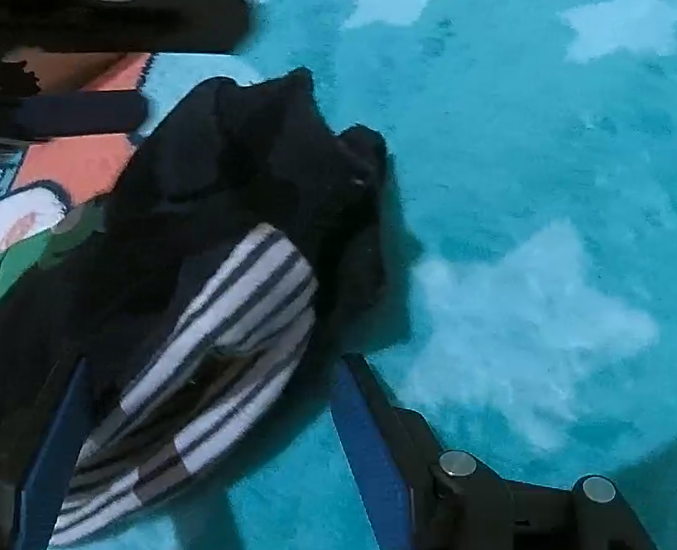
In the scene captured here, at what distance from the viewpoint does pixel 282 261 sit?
0.352 ft

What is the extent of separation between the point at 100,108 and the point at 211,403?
0.489ft

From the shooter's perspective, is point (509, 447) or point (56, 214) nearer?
point (509, 447)

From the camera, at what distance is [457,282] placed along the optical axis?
126mm

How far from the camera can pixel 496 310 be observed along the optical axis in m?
0.118

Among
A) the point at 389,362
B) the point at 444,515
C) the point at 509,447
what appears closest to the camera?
the point at 444,515

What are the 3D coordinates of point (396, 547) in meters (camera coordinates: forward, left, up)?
(0.075, -0.012, -0.044)

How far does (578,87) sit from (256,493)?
0.146m

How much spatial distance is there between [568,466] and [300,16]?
24.0 cm

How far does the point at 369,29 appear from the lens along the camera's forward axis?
0.211m

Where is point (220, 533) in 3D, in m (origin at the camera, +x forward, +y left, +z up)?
(0.117, 0.026, -0.067)

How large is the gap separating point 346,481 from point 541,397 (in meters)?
0.048

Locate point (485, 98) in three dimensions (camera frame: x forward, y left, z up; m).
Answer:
(0.155, -0.050, 0.055)

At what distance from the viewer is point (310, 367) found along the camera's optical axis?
13.4cm

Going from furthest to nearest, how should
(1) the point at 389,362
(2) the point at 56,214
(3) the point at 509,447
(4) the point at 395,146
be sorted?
(2) the point at 56,214 > (4) the point at 395,146 > (1) the point at 389,362 > (3) the point at 509,447

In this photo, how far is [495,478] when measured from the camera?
0.079m

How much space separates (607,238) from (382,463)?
0.074 meters

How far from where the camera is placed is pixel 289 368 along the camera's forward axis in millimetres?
118

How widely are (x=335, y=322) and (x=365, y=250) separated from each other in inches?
0.81

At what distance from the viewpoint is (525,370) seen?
0.107m

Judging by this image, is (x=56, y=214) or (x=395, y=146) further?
(x=56, y=214)

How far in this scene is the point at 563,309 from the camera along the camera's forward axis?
0.359 feet

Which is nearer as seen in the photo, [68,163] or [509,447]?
[509,447]
